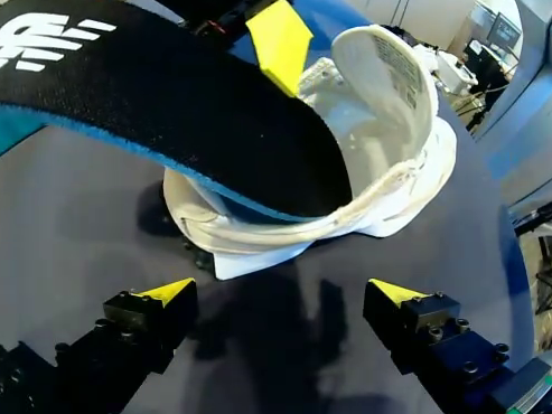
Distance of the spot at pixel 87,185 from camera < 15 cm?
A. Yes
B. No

B.

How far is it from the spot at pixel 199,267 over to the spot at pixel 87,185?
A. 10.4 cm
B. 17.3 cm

B.

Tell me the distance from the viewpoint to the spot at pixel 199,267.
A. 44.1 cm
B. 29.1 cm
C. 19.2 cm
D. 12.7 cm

C.

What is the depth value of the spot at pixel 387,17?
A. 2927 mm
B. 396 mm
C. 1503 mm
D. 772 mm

C.

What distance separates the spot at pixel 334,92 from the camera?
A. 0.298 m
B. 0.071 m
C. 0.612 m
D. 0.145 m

D.

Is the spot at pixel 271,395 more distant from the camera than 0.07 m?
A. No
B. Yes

B.

